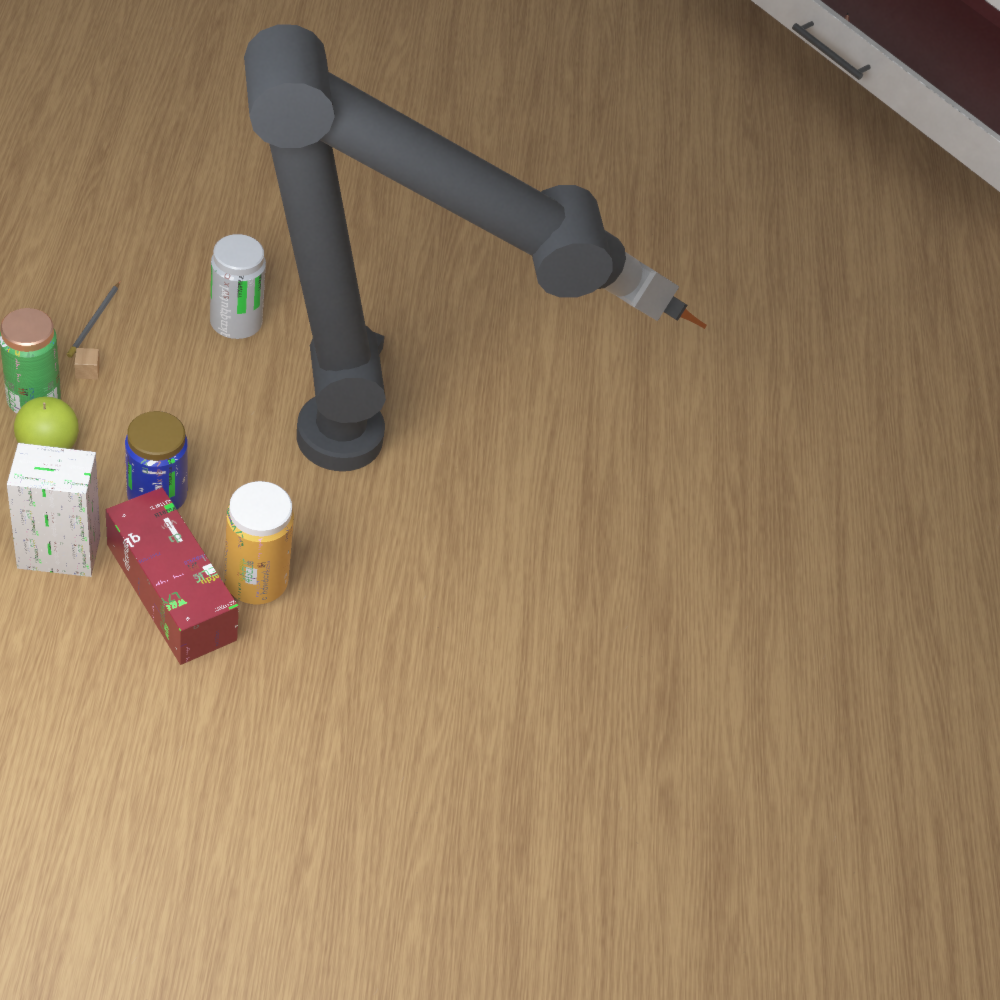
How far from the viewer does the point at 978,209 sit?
8.782ft

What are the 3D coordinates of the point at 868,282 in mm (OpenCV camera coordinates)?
(543, -320, 2536)

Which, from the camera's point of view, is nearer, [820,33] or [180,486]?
[180,486]

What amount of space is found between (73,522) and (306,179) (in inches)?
18.68

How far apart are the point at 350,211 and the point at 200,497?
560 mm

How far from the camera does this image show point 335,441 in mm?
2156

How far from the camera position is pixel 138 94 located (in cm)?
255.2

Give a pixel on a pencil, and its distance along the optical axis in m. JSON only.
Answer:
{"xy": [92, 321], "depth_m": 2.255}

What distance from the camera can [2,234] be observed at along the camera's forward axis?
2337 millimetres

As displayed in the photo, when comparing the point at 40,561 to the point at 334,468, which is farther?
the point at 334,468

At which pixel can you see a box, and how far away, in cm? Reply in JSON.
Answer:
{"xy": [54, 509], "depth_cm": 192.1}

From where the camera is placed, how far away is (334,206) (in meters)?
1.856

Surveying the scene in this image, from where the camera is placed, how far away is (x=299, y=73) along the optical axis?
169.6 cm

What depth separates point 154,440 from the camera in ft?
6.580

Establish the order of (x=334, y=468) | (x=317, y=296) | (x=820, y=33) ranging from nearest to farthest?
(x=317, y=296) < (x=334, y=468) < (x=820, y=33)

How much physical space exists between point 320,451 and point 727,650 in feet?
1.833

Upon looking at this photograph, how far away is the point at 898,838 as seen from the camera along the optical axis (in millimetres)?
1967

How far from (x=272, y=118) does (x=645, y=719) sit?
807mm

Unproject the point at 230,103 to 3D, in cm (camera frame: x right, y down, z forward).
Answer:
(-40.2, -59.2, 257.0)
